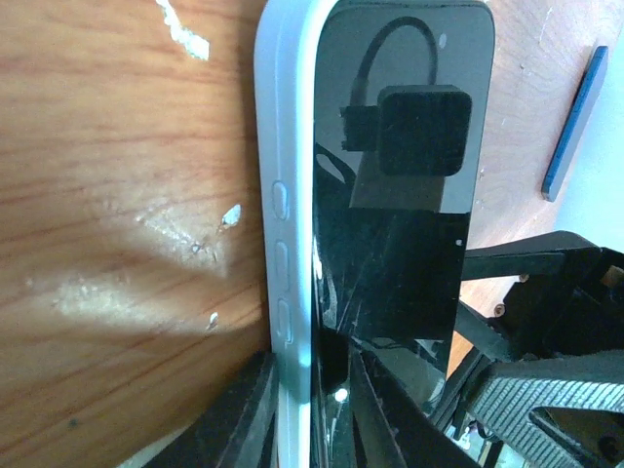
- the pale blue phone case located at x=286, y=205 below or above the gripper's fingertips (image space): above
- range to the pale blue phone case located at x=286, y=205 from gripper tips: 48 mm
